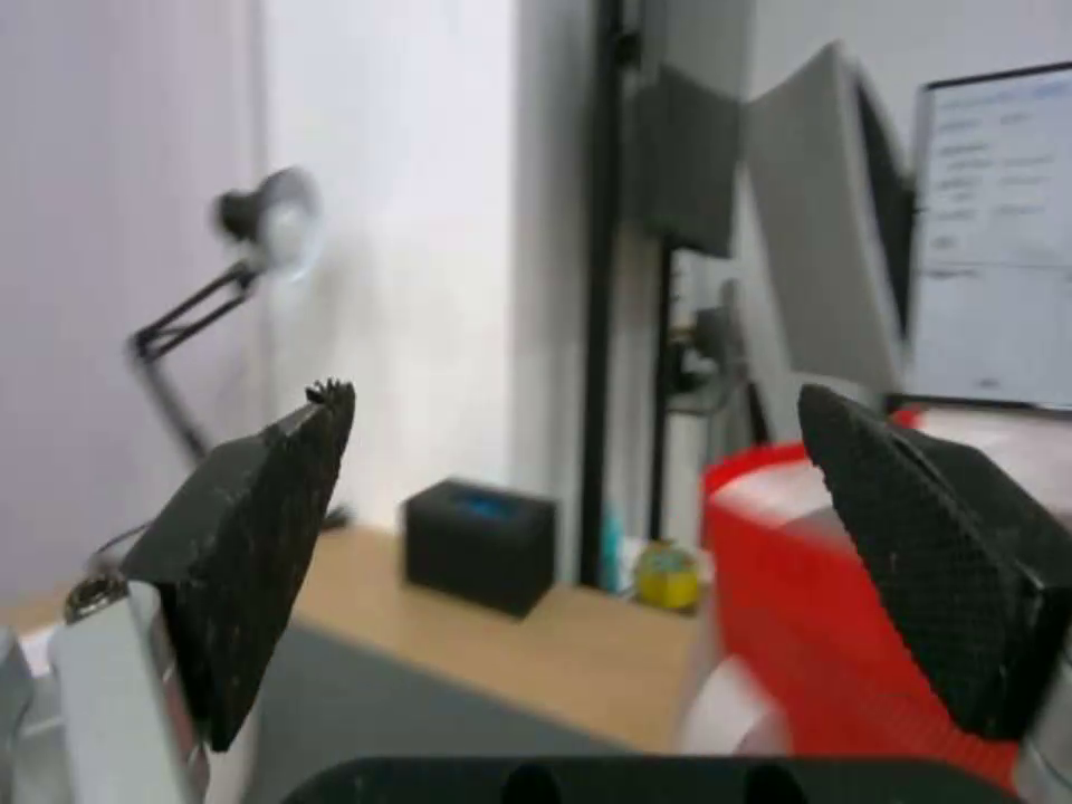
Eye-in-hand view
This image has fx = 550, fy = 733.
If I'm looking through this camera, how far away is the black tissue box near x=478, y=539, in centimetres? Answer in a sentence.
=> The black tissue box near x=478, y=539 lies at roughly 73.1 cm from the camera.
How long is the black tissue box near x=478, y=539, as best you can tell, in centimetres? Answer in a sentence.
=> The physical length of the black tissue box near x=478, y=539 comes to roughly 21.8 cm.
